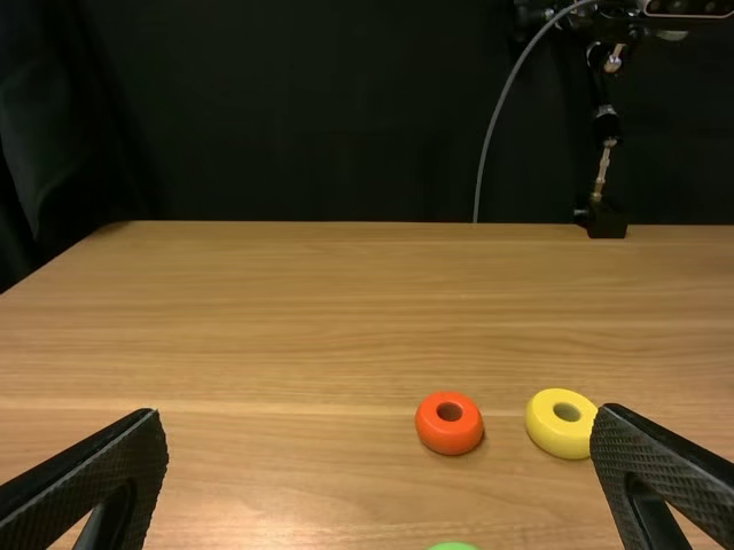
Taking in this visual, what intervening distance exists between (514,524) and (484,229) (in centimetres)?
41.7

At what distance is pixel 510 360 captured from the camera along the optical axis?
0.363 metres

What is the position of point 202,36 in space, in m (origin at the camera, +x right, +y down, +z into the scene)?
(-0.222, -0.313, 0.586)

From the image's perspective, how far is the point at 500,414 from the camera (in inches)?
12.25

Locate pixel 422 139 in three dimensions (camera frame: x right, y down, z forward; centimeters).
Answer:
(7.5, -19.3, 64.8)

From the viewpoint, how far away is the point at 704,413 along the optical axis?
1.016 feet

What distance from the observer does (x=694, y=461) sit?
0.063 m

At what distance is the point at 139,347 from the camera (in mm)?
381

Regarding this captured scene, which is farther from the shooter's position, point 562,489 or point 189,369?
point 189,369

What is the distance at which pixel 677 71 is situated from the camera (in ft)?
2.059

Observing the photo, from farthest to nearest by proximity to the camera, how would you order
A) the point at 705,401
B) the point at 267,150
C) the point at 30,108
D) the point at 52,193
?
the point at 267,150, the point at 52,193, the point at 30,108, the point at 705,401

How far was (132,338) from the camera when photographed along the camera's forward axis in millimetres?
393

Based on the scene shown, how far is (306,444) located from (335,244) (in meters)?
0.311

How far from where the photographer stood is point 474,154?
65.6cm

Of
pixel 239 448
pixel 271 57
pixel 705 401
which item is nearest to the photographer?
pixel 239 448

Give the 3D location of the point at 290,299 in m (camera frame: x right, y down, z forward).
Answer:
(-0.080, 0.027, 0.448)

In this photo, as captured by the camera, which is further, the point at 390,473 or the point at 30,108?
the point at 30,108

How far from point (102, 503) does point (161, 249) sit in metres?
0.544

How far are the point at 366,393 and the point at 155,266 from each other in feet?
1.055

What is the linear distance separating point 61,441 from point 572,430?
1.080 feet

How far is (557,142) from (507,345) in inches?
15.73

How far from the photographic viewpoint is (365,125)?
640 millimetres
